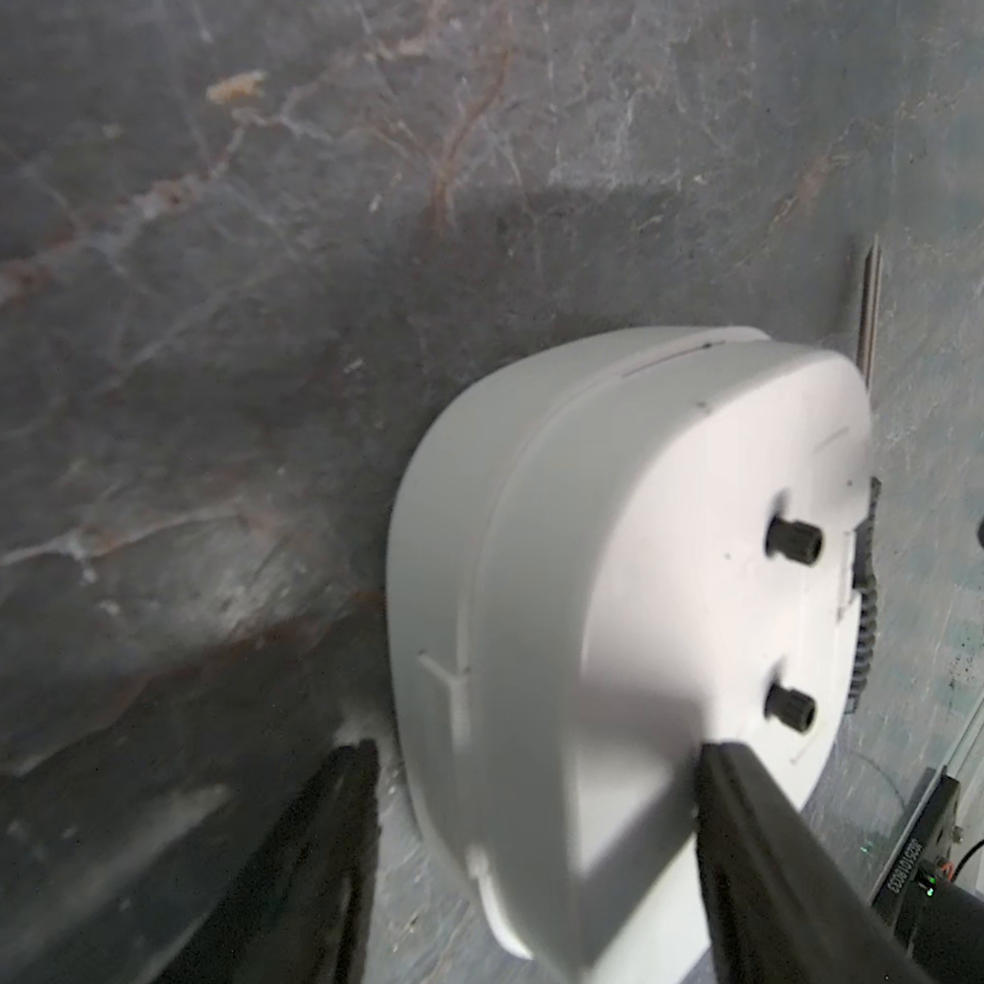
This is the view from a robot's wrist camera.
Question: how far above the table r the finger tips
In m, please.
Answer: The tips are 0.022 m up.

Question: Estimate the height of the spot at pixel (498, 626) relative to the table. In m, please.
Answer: Its height is 0.023 m.

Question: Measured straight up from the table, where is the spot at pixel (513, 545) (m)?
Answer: Its height is 0.022 m.

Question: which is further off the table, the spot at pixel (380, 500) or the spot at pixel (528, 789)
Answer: The spot at pixel (528, 789) is higher.

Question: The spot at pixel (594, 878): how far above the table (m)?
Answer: It's 0.037 m up.

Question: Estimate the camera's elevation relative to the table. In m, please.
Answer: The camera is at 0.081 m.

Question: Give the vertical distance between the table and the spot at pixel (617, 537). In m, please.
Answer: Its height is 0.035 m.

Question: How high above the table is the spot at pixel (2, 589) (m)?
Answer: Its height is 0.000 m.

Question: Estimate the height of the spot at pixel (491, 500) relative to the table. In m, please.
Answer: Its height is 0.016 m.

